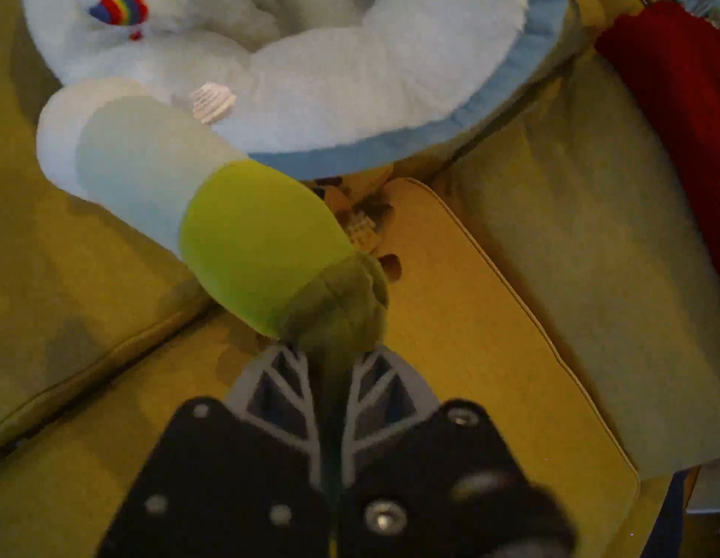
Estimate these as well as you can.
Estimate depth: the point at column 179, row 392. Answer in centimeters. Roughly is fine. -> Approximately 29 centimeters.
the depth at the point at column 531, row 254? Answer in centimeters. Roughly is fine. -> The camera is 46 centimeters from the point at column 531, row 254.
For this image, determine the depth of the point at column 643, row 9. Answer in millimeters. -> Somewhere near 394 millimeters.
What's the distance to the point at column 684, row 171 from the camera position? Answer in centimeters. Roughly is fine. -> Around 35 centimeters.
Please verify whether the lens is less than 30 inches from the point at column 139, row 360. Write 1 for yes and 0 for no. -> 1
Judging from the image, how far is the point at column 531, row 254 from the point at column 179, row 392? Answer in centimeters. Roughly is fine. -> Best guess: 42 centimeters.
